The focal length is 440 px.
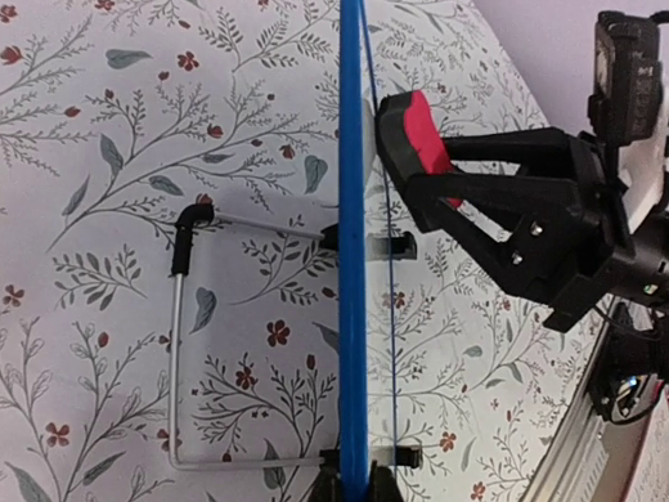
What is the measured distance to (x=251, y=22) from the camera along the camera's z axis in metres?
0.325

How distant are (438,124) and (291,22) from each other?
0.578ft

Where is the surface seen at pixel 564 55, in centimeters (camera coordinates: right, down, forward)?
(34.7, -30.1, 56.2)

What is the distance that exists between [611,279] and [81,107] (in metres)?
0.306

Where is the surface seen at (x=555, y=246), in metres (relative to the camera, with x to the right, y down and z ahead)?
(0.101, -0.002, 0.183)

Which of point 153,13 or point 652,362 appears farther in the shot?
point 652,362

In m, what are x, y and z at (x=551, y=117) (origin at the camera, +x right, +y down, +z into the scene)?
(0.345, -0.216, 0.622)

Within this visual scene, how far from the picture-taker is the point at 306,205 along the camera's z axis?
1.008ft

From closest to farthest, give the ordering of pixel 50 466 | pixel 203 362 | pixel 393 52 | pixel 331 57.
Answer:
1. pixel 50 466
2. pixel 203 362
3. pixel 331 57
4. pixel 393 52

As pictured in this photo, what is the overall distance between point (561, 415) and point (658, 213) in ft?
1.071

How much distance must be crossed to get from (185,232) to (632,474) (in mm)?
676

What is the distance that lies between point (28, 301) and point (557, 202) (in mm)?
262

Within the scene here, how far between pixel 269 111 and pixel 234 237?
0.342ft

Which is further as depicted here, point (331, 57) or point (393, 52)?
point (393, 52)

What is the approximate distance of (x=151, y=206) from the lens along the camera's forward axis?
0.246 m

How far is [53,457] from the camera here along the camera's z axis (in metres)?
0.177

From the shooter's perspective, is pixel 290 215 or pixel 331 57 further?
pixel 331 57

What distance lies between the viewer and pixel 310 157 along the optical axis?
0.321m

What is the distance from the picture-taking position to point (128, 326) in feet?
0.723

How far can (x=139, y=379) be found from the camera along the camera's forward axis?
0.216 metres

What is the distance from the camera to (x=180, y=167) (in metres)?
0.262

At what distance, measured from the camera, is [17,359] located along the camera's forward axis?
0.182 meters

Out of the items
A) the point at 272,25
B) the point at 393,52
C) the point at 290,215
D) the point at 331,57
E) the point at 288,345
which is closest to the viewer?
the point at 288,345
